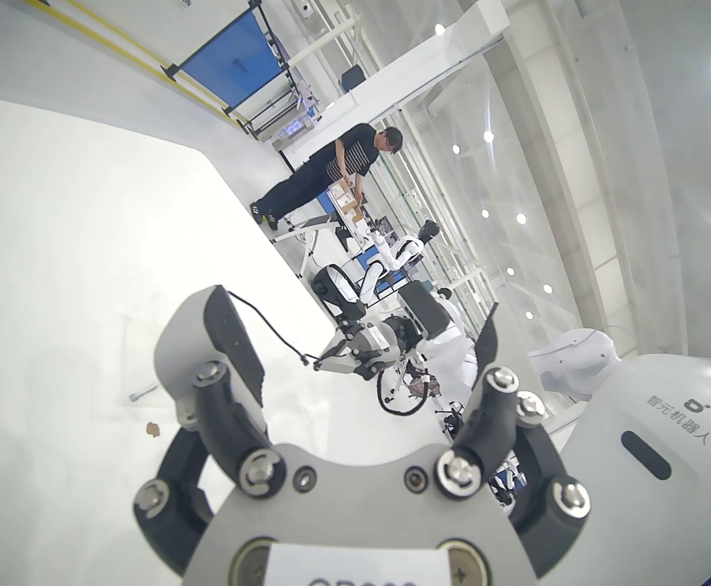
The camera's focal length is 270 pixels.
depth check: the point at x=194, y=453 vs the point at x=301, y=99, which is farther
the point at x=301, y=99

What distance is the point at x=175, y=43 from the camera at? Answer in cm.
about 207cm

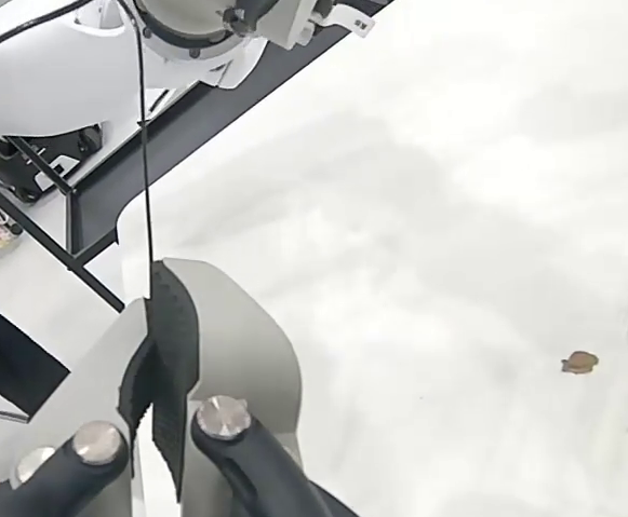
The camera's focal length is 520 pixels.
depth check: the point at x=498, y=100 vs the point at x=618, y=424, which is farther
the point at x=498, y=100

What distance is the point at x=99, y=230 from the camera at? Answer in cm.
about 85cm

